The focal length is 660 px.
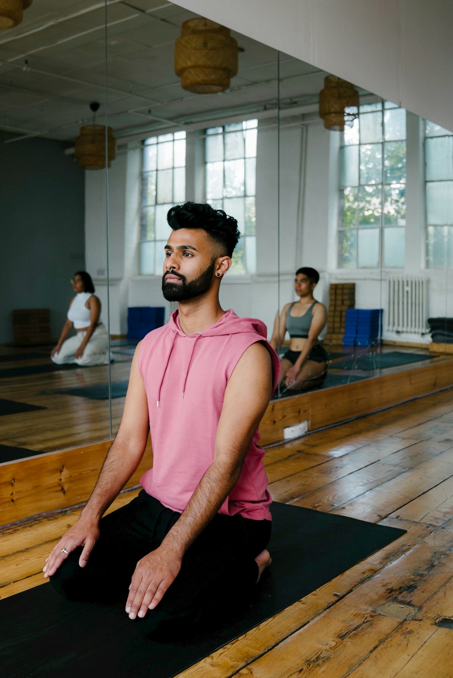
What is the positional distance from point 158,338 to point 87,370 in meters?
0.87

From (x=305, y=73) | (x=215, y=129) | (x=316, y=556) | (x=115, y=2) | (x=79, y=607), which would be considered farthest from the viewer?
(x=305, y=73)

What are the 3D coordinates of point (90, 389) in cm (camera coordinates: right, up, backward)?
(-60, -22, -290)

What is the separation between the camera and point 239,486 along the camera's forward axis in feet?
6.68

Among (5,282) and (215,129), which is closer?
(5,282)

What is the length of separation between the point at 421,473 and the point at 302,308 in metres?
1.28

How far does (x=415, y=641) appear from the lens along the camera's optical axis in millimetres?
1766

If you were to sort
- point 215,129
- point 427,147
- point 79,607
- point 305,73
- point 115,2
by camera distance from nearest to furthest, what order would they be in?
point 79,607 < point 115,2 < point 215,129 < point 305,73 < point 427,147

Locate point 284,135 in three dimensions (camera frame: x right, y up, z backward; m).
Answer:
(0.34, 1.20, -3.90)

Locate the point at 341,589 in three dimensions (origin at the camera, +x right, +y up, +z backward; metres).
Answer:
(0.36, -0.79, -2.09)

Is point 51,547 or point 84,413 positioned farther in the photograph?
point 84,413

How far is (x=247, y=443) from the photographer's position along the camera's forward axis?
1859 mm

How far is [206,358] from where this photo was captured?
195 centimetres

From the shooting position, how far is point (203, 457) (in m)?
1.94

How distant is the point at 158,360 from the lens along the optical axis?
2.02 m

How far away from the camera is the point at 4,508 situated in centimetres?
257

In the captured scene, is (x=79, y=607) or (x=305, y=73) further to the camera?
(x=305, y=73)

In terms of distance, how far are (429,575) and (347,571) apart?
0.88ft

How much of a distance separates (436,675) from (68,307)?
6.07 feet

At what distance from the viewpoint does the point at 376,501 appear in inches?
117

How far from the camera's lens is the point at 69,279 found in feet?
8.85

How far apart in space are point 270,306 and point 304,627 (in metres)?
2.30

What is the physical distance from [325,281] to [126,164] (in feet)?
5.94
